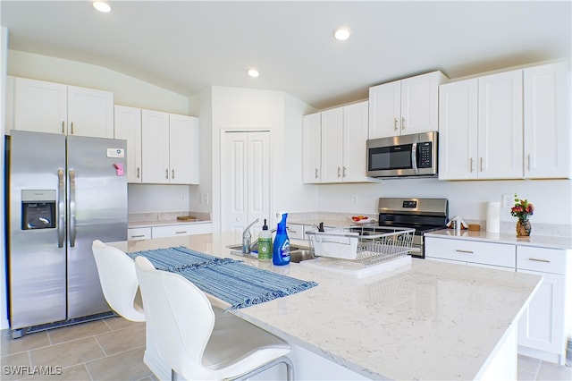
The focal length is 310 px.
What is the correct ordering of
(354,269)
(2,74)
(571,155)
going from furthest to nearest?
(2,74), (571,155), (354,269)

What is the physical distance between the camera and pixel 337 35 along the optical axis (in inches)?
102

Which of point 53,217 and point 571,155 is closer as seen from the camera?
point 571,155

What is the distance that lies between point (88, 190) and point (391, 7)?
2.99m

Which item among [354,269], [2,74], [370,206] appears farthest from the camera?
[370,206]

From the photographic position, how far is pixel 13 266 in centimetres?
265

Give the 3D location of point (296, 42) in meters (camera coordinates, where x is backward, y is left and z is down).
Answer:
(-2.78, -0.09, -1.31)

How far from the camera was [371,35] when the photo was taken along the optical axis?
255 centimetres

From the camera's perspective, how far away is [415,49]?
8.77 ft

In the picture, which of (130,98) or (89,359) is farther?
(130,98)

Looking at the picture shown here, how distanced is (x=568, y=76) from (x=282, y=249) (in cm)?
249

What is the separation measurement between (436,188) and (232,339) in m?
2.67

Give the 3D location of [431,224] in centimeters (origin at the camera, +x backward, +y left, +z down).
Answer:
(-315, -145, 34)

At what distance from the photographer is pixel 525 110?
2.44 m

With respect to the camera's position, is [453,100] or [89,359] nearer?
[89,359]

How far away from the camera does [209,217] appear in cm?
399

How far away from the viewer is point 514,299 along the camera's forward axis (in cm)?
102

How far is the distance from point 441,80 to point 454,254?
62.2 inches

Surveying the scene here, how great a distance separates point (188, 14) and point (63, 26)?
1224 millimetres

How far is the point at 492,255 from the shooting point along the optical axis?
93.4 inches

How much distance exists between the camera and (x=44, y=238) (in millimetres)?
2752

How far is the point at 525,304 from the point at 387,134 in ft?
8.05

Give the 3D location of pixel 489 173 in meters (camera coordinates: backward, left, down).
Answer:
(-2.62, -1.70, -0.14)
